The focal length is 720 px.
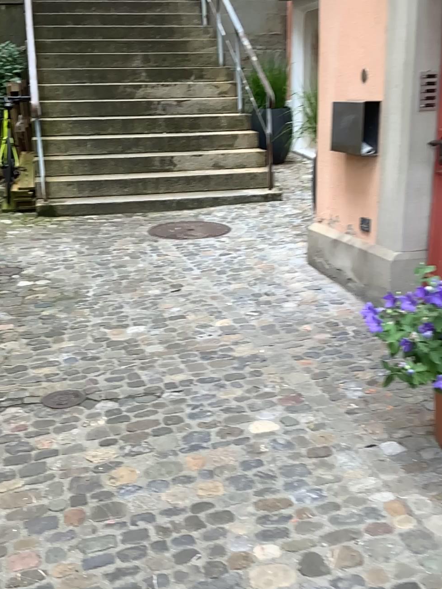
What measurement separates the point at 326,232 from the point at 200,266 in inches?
35.2

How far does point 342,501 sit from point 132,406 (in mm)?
1076

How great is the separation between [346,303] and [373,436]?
60.3 inches

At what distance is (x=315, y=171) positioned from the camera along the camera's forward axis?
469 centimetres

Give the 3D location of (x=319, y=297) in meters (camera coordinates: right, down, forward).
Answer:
(0.59, 0.02, 4.38)

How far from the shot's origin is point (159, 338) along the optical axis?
3.83 m

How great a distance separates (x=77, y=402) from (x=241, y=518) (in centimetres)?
108

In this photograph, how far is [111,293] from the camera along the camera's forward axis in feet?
14.8

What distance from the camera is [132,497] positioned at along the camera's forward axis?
8.22 ft

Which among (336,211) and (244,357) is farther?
(336,211)

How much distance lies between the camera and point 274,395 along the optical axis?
3183mm

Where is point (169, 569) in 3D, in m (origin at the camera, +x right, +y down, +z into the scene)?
(-0.16, 0.84, 2.16)

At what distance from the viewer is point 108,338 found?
3.84m

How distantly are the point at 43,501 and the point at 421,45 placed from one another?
2852 millimetres

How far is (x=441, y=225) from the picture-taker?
3841 mm

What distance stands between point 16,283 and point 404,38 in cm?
276

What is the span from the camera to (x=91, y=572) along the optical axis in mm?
2150

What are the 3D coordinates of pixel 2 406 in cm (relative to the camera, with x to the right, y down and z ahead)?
(-96, 49, 315)

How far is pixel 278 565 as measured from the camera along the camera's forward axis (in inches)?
84.9
